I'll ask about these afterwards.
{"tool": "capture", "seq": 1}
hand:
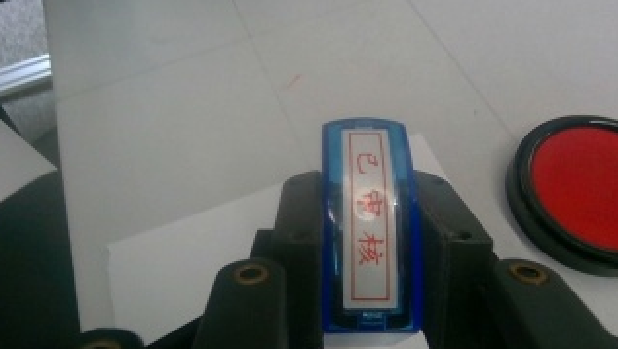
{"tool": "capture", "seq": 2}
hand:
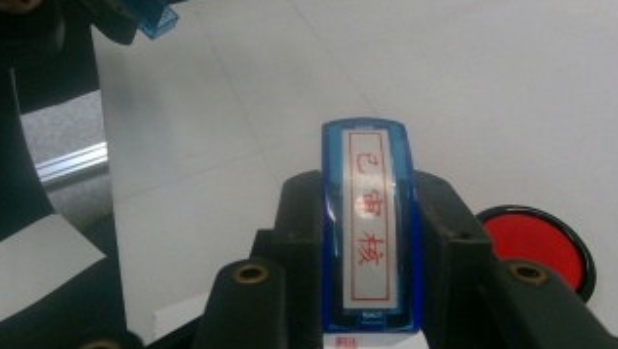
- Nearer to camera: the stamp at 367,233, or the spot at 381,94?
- the stamp at 367,233
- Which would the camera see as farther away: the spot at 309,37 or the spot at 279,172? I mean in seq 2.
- the spot at 309,37
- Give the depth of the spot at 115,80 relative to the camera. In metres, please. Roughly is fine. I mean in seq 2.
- roughly 0.38 m
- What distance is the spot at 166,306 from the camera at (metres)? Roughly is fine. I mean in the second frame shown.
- roughly 0.24 m
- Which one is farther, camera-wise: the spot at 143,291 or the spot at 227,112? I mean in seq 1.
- the spot at 227,112
